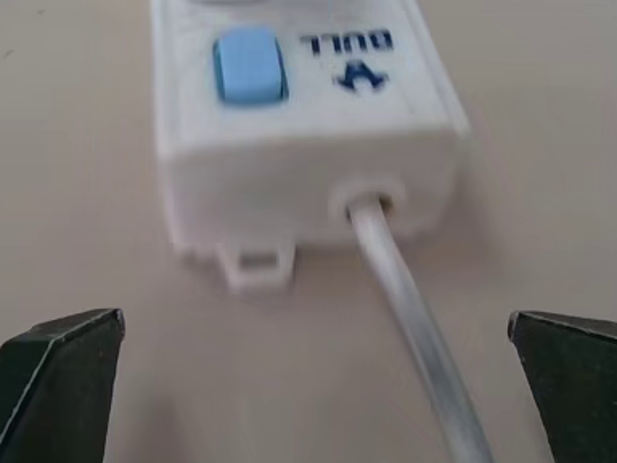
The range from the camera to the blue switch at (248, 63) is 0.121 m.
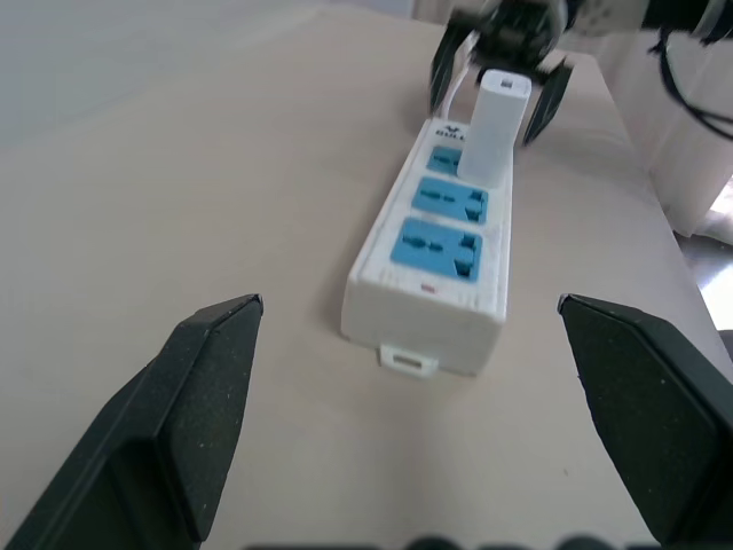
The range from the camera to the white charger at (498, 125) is 0.203 m.
